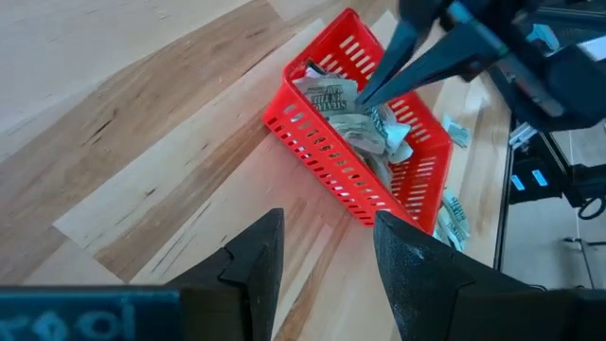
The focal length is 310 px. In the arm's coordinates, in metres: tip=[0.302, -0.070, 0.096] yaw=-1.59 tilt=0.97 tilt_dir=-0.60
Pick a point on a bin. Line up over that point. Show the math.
Bin: at (322, 156)
Where the gripper would land: (218, 258)
Gap right in the picture ≈ 0.053 m
Gap up in the picture ≈ 0.070 m
Picture right, in the arm's axes = (cos(yaw), sin(yaw)) = (cos(-1.59), sin(-1.59)) = (-0.019, -1.000)
Picture up, in the arm's axes = (-sin(yaw), cos(yaw)) = (1.000, -0.019)
Move = gap right × picture right + gap up × picture up = 0.053 × (-0.019, -1.000) + 0.070 × (1.000, -0.019) = (0.069, -0.054) m
New position = tip + move = (0.302, -0.070) + (0.069, -0.054) = (0.371, -0.124) m
Distance to move = √(0.069² + (-0.054)²) = 0.088 m
Lined up already (within 0.02 m)? 0.088 ≥ 0.02, so no
